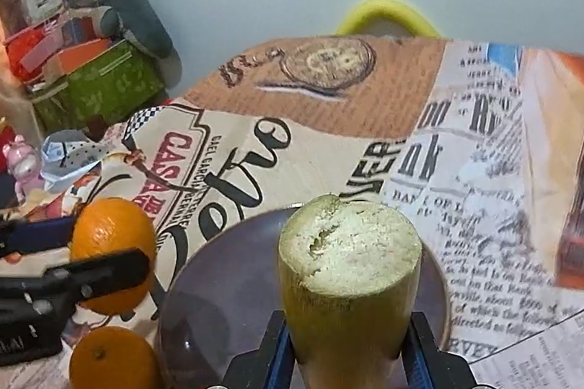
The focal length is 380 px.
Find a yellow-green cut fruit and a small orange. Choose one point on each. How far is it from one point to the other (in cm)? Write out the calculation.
Yellow-green cut fruit: at (347, 257), depth ≈ 8.8 cm
Small orange: at (116, 375), depth ≈ 19.0 cm
Difference across the image ≈ 16.1 cm
Depth difference = 19.0 − 8.8 = 10.2 cm
Distance = √(difference across the image² + depth difference²) = √(16.1² + 10.2²) = 19.1 cm
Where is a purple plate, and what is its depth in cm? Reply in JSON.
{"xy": [223, 297], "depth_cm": 26.7}
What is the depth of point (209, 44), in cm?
133.1
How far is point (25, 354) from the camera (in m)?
0.093
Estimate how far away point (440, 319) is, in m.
0.223
